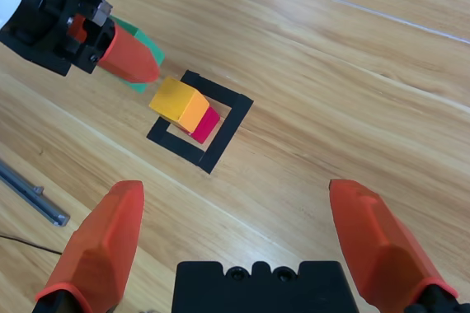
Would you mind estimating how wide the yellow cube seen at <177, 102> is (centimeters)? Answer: Something like 5.2 cm.
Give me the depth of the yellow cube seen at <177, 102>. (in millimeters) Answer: Its depth is about 322 mm.
